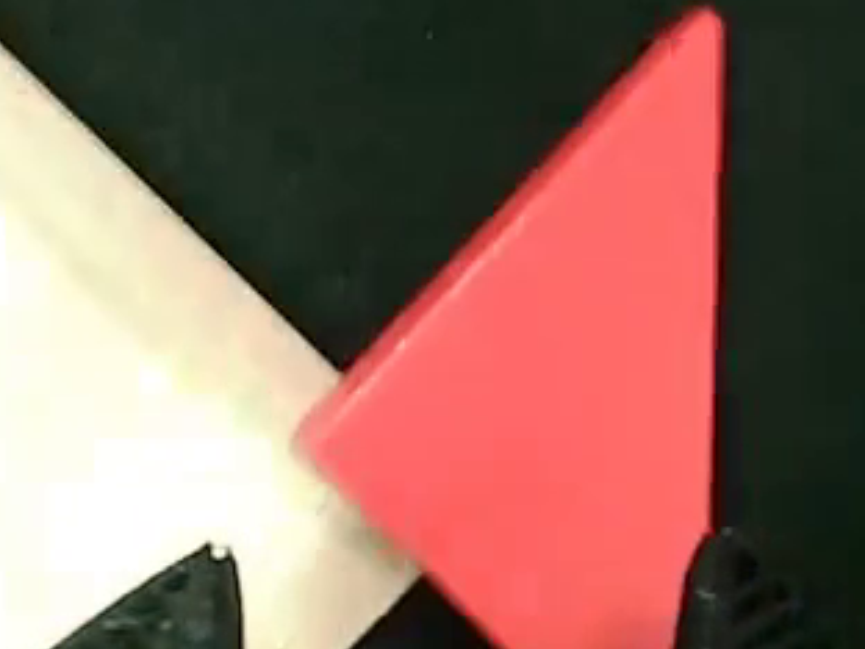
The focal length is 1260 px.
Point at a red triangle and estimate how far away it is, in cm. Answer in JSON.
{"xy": [517, 431], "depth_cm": 14.5}
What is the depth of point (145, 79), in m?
0.14
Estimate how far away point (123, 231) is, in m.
0.14
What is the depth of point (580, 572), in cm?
15.0
